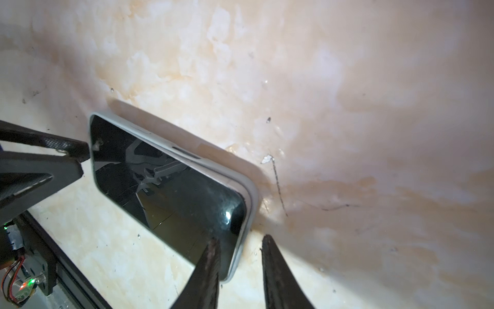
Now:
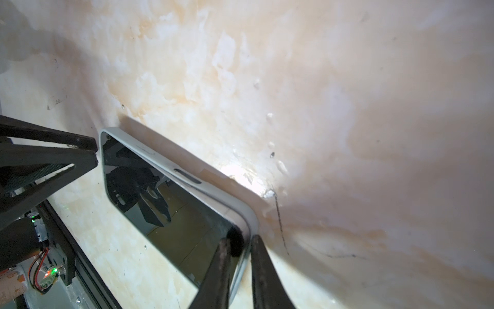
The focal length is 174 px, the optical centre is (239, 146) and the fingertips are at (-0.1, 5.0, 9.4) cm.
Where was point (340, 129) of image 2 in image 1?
[330, 87]
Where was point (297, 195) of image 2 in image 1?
[293, 156]
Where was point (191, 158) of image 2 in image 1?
[186, 135]
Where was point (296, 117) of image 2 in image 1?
[289, 81]
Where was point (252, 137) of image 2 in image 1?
[249, 105]
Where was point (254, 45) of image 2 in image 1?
[249, 15]
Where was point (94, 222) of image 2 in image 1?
[79, 219]
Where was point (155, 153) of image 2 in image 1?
[150, 133]
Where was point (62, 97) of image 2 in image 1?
[41, 87]
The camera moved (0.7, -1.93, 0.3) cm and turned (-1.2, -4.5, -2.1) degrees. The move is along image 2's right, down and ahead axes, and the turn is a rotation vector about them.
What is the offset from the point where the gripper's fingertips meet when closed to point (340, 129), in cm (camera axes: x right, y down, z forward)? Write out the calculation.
In image 1: (330, 87)
Lens distortion: small
Without the rotation = (330, 87) rotated by (1.2, 4.5, 2.1) degrees = (351, 84)
Disparity in y = 84 - 129 = -45 px
Pixels from centre = 84 - 146 = -62 px
Depth = (focal length * move down - pixels from centre * move ahead) / disparity = (174 * (-1.93) - (-62) * 0.3) / (-45) = (-335.82 - (-18.6)) / (-45) = -317.22 / (-45) = 7.0 cm
Right of the camera = (x - centre x) * depth / focal length = (340 - 239) * 7.0 / 174 = 4.1 cm
Down from the camera = (y - centre y) * depth / focal length = (129 - 146) * 7.0 / 174 = -0.7 cm
From the fingertips = (right, down, depth) - fingertips = (4.1, -0.7, 7.0) - (-0.1, 5.0, 9.4) = (4.2, -5.7, -2.4) cm
Is that point where the fingertips would close? no
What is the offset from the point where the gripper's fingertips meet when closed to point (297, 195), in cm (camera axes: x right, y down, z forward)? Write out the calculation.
In image 1: (293, 156)
Lens distortion: small
Without the rotation = (293, 156) rotated by (1.2, 4.5, 2.1) degrees = (308, 155)
Disparity in y = 155 - 195 = -40 px
Pixels from centre = 155 - 146 = 9 px
Depth = (focal length * move down - pixels from centre * move ahead) / disparity = (174 * (-1.93) - 9 * 0.3) / (-40) = (-335.82 - 2.7) / (-40) = -338.52 / (-40) = 8.5 cm
Right of the camera ~ 2.8 cm
Down from the camera ~ 2.2 cm
From the fingertips = (right, down, depth) - fingertips = (2.8, 2.2, 8.5) - (-0.1, 5.0, 9.4) = (2.9, -2.8, -0.9) cm
Is that point where the fingertips would close? no
